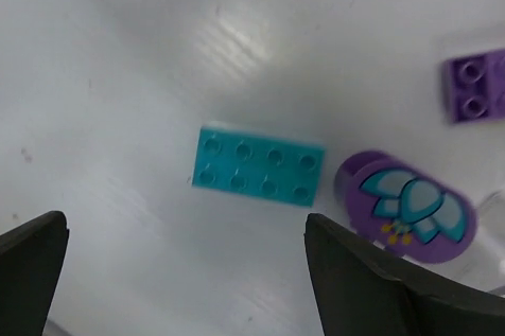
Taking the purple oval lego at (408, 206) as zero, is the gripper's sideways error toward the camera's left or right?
Left.
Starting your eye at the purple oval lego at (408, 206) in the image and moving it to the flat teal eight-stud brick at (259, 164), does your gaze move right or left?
Left.
